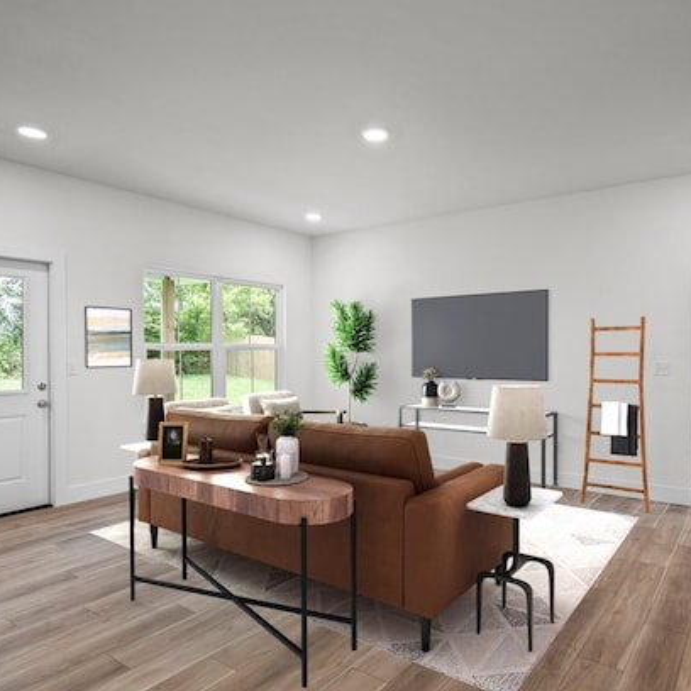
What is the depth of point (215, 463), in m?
2.69
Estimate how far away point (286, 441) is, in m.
2.44
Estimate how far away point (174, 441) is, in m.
2.75
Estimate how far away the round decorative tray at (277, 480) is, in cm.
236.1
